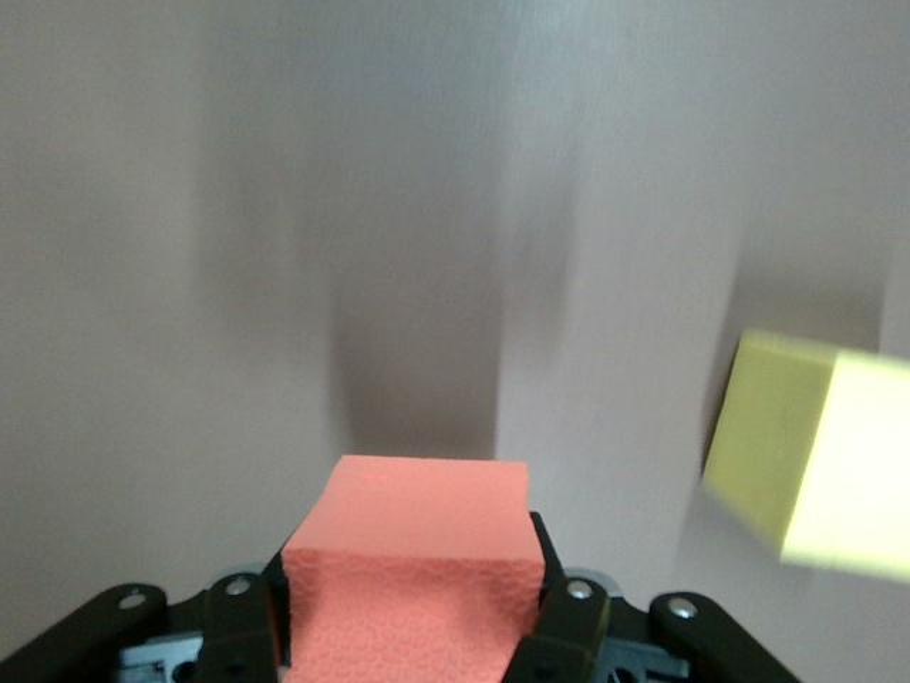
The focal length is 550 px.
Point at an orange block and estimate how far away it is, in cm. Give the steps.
Position in the image: (415, 561)
Edge pixels: (285, 569), (542, 569)
Apparent span = 542 - 285 = 257 px
Real span ≈ 5.5 cm
Depth = focal length · real span / apparent span = 550 · 5.5 / 257 = 11.8 cm
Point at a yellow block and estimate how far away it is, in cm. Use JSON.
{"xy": [811, 447], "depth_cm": 17.2}
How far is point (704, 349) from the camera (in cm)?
22.5
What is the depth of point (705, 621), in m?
0.103
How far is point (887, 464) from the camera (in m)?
0.171
